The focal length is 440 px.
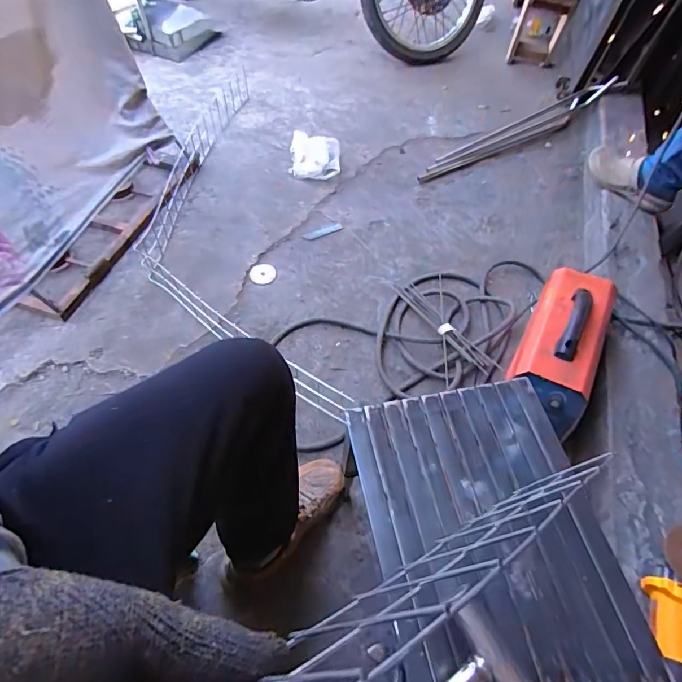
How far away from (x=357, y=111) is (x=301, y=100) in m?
0.214

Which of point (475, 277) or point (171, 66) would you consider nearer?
point (475, 277)

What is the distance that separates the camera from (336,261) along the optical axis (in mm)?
1236

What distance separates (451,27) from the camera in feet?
6.029

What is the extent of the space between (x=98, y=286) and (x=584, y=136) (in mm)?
1633

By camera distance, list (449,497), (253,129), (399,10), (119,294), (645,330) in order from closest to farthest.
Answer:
(449,497), (645,330), (119,294), (253,129), (399,10)

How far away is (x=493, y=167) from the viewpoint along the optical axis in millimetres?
1492

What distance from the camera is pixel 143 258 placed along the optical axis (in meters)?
1.145

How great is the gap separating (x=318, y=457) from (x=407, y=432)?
423 mm

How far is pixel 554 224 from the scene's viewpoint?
1.370 meters

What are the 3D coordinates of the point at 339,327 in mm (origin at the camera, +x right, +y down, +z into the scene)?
(-5, -33, 1100)

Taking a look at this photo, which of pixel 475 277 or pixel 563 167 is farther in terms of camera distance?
pixel 563 167

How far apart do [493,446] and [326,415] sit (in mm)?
476

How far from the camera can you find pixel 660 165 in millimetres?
1130

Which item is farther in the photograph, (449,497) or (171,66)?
(171,66)

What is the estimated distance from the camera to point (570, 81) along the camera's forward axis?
1.691 m

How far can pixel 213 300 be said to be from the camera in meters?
1.139

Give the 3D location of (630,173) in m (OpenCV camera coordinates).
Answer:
(0.815, -0.471, 1.244)

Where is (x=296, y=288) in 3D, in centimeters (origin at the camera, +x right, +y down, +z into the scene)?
(-11.7, -13.9, 116.4)

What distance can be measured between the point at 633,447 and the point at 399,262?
27.11 inches

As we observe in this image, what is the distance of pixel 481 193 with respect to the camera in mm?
1419

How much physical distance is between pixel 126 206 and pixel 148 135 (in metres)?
0.212

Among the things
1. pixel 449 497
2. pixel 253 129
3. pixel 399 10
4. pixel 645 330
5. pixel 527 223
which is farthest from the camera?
pixel 399 10
